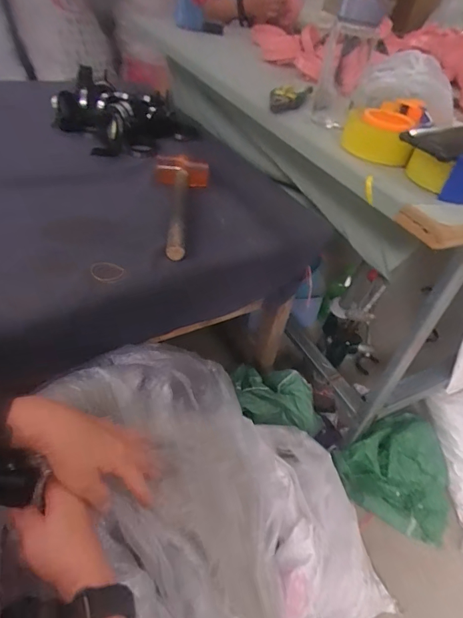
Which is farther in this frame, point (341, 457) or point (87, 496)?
point (341, 457)

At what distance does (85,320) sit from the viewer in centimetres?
58.2

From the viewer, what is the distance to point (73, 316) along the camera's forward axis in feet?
1.86

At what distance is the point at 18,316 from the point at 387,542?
828 mm

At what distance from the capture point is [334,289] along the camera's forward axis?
122.1 cm

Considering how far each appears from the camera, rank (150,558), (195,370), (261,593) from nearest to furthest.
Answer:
(150,558), (261,593), (195,370)

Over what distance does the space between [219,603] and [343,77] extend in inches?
27.89

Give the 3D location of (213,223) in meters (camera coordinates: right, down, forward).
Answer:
(-0.032, -0.150, 0.712)

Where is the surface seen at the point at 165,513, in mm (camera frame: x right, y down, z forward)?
(-70, 218, 431)

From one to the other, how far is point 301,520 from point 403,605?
0.34 meters

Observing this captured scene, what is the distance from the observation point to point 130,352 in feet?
1.93

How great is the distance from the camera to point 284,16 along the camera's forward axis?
4.392ft

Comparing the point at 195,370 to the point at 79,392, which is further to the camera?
the point at 195,370

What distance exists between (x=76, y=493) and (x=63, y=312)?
26.7 cm

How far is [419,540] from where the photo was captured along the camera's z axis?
0.85 meters

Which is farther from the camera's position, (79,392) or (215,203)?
(215,203)

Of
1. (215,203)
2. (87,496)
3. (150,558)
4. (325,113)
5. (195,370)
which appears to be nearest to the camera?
(87,496)

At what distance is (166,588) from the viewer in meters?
0.41

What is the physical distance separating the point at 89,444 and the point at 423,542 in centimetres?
80.2

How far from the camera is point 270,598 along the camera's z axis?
462mm

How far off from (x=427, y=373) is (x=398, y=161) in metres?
0.59

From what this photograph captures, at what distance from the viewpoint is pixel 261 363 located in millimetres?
1008

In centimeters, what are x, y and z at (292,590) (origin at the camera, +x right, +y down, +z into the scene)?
(8.4, 38.9, 55.9)
